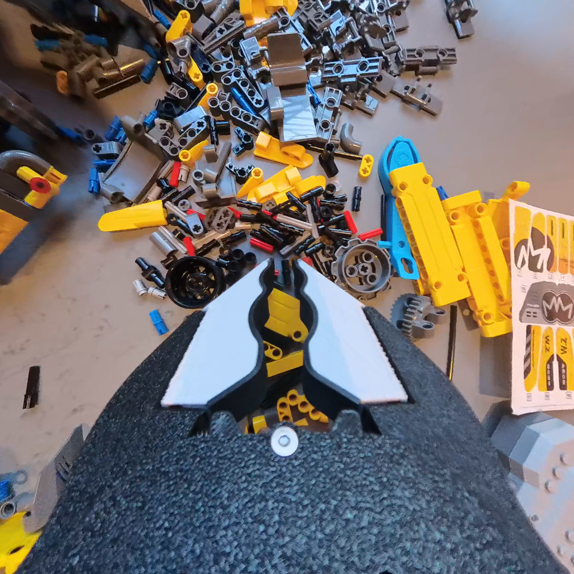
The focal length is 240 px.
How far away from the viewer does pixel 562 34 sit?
181 millimetres

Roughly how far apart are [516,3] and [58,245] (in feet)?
1.212

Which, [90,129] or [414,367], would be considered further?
[90,129]

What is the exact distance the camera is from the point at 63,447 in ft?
0.439

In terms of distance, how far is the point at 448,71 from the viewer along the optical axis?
17.5 centimetres

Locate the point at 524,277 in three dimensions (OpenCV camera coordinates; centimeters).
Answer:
(14.7, -0.6, 14.9)

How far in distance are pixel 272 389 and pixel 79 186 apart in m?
0.181

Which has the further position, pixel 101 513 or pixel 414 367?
pixel 414 367

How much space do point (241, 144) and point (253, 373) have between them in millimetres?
149

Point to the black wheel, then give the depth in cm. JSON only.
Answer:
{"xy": [194, 281], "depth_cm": 14.6}

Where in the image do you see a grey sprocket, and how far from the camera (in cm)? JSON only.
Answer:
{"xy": [361, 268], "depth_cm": 15.5}

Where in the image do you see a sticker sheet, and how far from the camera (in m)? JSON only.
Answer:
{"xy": [543, 295], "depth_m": 0.154}

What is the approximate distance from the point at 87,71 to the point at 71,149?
51mm

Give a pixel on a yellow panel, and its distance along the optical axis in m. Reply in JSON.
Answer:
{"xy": [284, 313], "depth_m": 0.149}

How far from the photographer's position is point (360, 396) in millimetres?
65

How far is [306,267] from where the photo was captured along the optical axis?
0.125 m

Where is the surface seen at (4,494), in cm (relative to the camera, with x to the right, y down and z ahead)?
(-16.0, 11.8, 13.7)

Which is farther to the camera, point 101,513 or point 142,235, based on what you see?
point 142,235

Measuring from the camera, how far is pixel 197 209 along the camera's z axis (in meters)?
0.159

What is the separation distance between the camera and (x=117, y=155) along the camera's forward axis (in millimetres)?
155

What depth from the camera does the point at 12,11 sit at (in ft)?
0.528
